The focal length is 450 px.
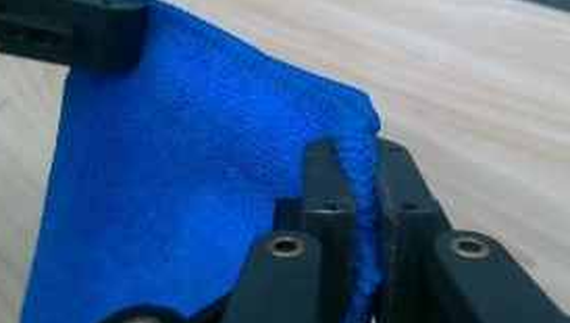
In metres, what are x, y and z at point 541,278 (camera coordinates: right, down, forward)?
(0.113, 0.051, 0.194)

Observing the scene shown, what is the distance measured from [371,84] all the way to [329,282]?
22.4cm

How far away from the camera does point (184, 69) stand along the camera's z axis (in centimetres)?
14.0

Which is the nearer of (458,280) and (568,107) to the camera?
(458,280)

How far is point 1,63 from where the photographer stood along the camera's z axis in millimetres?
364

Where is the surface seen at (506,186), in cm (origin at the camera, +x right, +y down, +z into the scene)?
(11.3, 1.3, 22.3)

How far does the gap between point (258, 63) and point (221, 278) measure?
2.25 inches

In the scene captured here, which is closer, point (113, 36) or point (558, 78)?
point (113, 36)

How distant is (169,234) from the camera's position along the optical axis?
0.471 ft

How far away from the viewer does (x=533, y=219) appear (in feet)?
0.690

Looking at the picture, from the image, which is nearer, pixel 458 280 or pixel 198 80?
pixel 458 280

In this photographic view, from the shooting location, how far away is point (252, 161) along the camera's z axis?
11.8 cm

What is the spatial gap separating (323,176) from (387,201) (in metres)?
0.013

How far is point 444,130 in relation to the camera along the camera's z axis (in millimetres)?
252

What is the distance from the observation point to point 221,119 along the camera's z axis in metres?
0.135

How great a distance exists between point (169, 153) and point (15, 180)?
187 mm

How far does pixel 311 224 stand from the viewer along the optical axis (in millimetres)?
74

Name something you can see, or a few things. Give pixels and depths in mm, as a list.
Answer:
- towel (186,167): 145 mm
